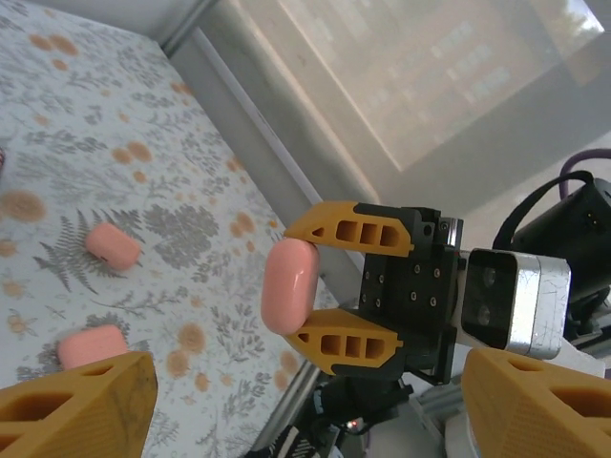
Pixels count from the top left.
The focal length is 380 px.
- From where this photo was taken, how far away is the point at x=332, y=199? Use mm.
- about 886 mm
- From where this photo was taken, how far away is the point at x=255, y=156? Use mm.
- about 921 mm
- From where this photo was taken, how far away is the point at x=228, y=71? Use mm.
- about 884 mm
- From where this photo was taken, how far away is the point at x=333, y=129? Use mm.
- about 844 mm
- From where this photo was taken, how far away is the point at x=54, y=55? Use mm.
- about 552 mm
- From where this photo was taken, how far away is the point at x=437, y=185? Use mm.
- about 804 mm
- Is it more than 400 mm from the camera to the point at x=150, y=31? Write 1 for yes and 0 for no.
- 1
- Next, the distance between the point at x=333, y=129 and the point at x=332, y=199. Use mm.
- about 161 mm
